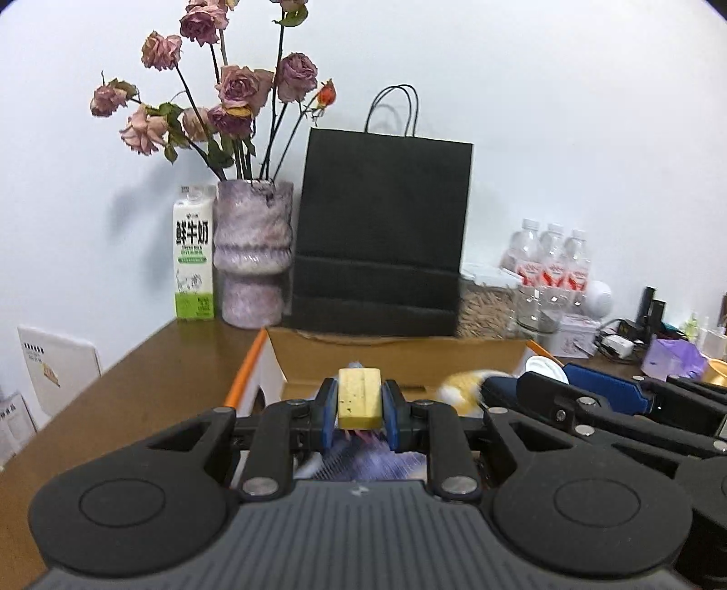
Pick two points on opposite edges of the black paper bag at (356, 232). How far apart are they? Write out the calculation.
Actual size ≈ 25.3 cm
Edges: (297, 227), (462, 242)
Size in pixels = sqrt((462 - 297)^2 + (242 - 227)^2) = 166 px
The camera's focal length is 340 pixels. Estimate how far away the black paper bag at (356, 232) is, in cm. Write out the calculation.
Depth = focal length * actual size / size in pixels = 340 * 25.3 / 166 = 51.8 cm
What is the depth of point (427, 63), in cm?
51.5
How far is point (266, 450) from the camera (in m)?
0.072
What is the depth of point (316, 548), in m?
0.043
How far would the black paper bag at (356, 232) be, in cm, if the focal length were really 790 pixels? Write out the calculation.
Depth = focal length * actual size / size in pixels = 790 * 25.3 / 166 = 120.4 cm
